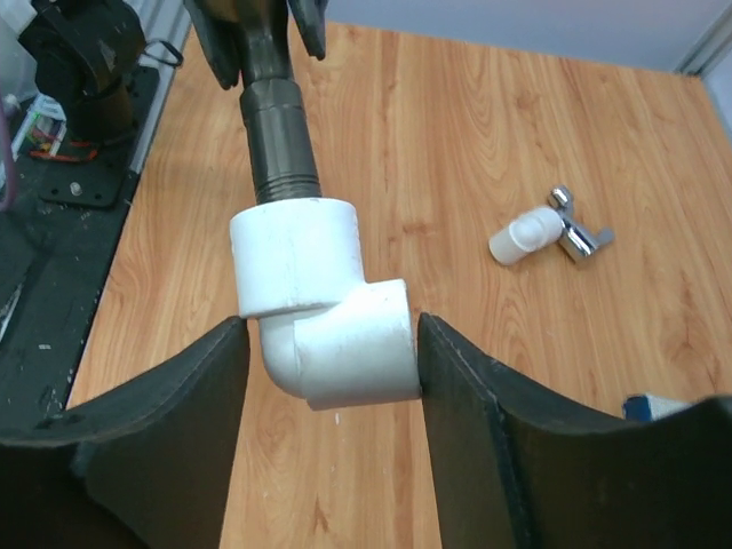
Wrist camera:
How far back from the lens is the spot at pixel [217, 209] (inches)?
About 18.6 inches

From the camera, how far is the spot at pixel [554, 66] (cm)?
About 68.0 centimetres

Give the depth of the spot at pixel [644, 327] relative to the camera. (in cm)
About 49.6 centimetres

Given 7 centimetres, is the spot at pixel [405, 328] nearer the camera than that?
No

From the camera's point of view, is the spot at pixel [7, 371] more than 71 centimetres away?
No

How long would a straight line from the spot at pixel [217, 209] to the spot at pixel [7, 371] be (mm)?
About 223 millimetres

